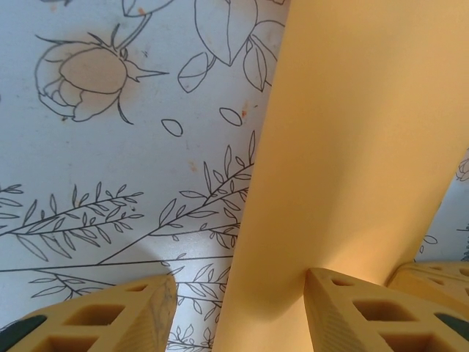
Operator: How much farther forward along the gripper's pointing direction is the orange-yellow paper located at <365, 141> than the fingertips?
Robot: 1.6 cm along the approach axis.
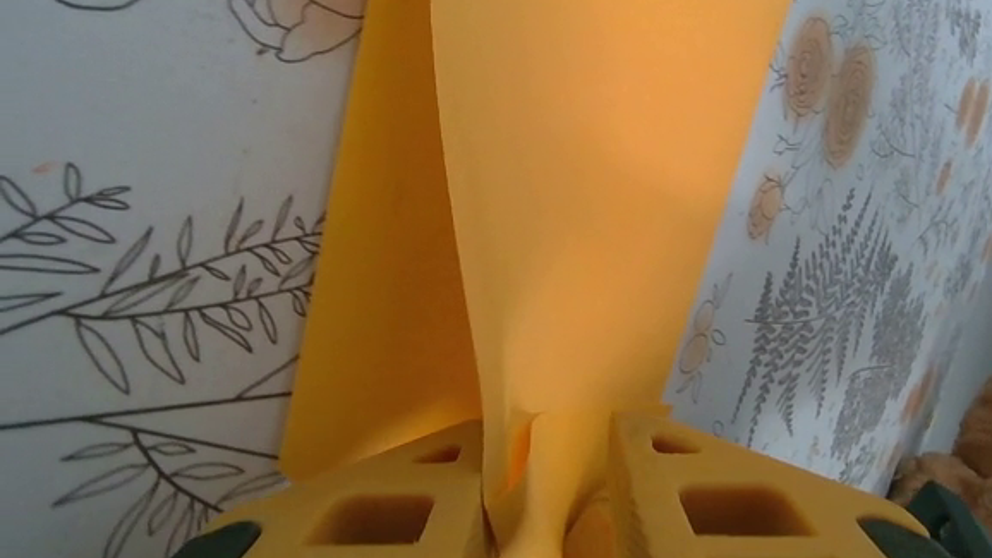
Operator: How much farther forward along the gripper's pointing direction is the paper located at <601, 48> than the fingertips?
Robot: 4.4 cm along the approach axis.
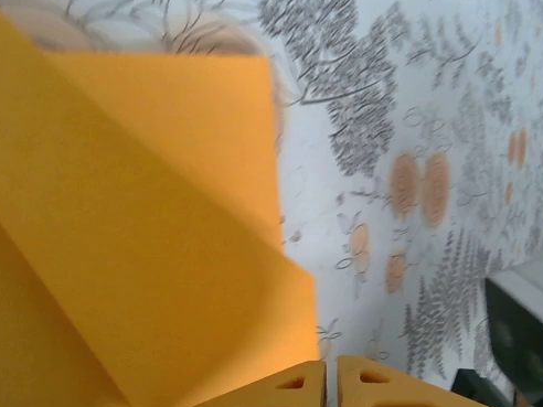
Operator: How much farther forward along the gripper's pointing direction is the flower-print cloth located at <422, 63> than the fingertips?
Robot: 13.7 cm along the approach axis.
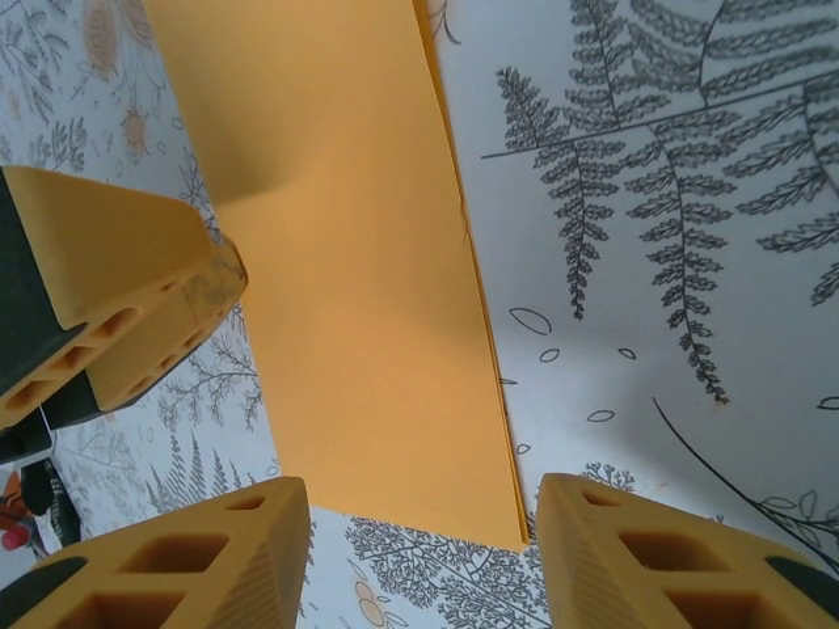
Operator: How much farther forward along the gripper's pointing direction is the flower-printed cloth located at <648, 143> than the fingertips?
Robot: 2.0 cm along the approach axis.
